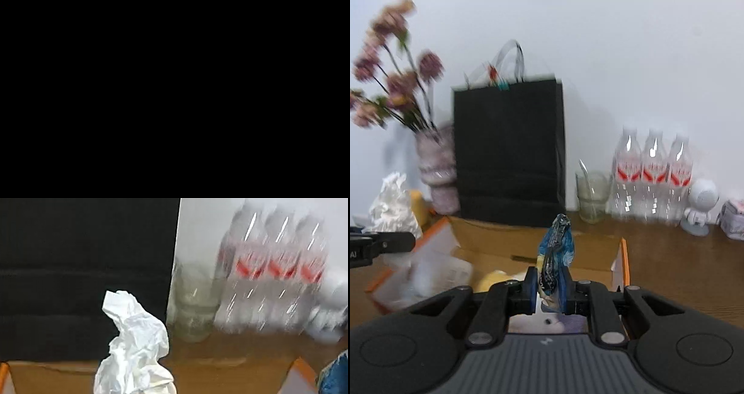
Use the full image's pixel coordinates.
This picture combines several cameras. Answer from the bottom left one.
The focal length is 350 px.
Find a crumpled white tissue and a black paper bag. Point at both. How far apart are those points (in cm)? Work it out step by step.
Crumpled white tissue: at (136, 388), depth ≈ 13.1 cm
Black paper bag: at (80, 234), depth ≈ 41.0 cm
Offset in the image plane ≈ 16.5 cm
Depth offset = 41.0 - 13.1 = 27.9 cm
Total distance = √(offset in the image plane² + depth offset²) = √(16.5² + 27.9²) = 32.4 cm
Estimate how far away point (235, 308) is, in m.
0.589
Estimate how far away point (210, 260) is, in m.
0.585
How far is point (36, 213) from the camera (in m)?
0.388
